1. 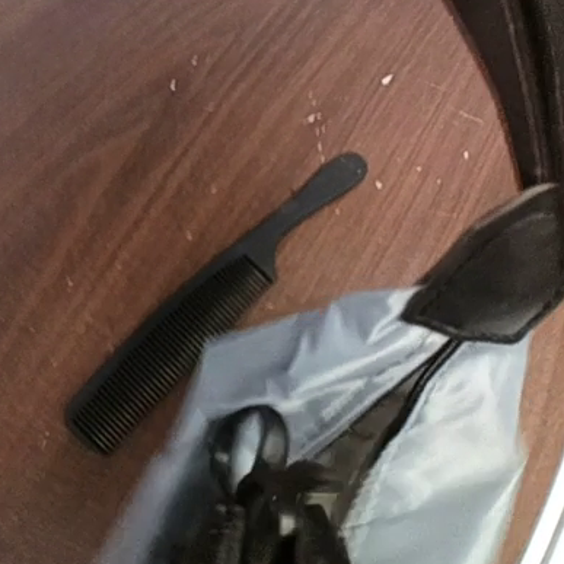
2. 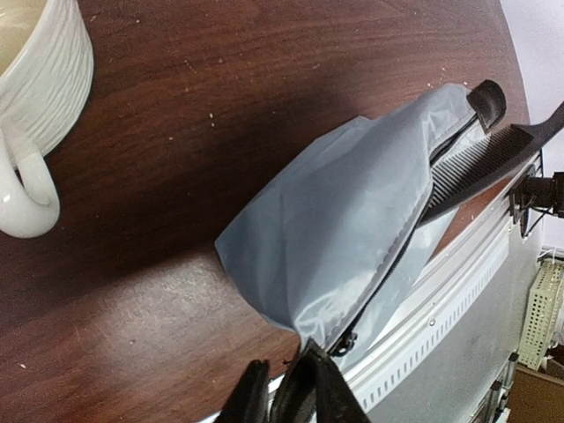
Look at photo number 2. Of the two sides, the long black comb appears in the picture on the right.
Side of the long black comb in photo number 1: left.
